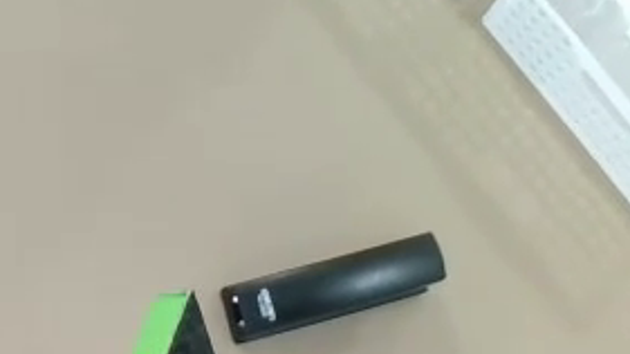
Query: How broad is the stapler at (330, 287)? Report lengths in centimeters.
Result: Just about 3.0 centimeters.
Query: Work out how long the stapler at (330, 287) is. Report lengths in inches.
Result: Probably 4.8 inches.
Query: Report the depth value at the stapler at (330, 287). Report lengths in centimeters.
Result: The camera is 41.5 centimeters from the stapler at (330, 287).
